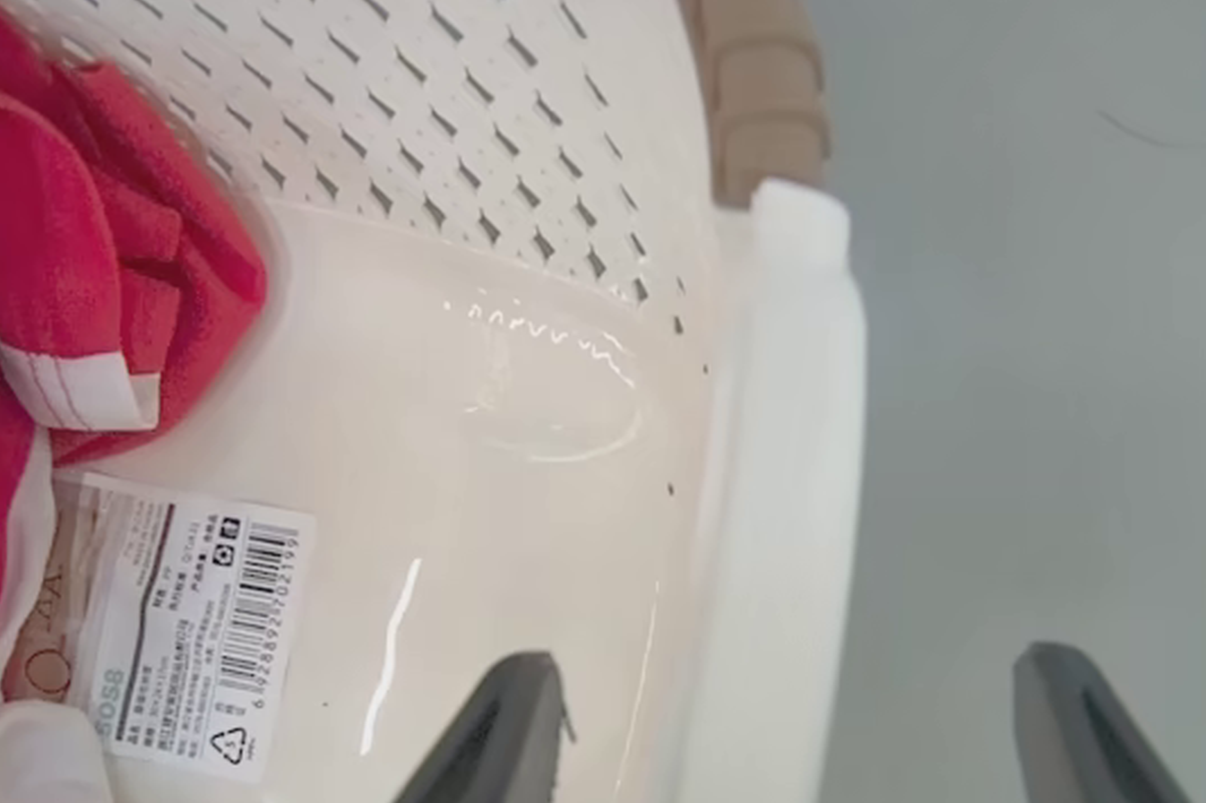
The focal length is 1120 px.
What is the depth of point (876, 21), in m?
0.253
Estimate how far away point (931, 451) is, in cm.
24.0
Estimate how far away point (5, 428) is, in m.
0.201
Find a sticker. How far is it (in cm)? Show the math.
Position in the image: (159, 629)
Edges: (130, 759), (183, 493)
Span in the image = sqrt((183 - 130)**2 + (759 - 493)**2) = 271 px
Physical span ~ 5.3 cm
Depth = focal length * physical span / span in the image = 1120 * 5.3 / 271 = 21.9 cm
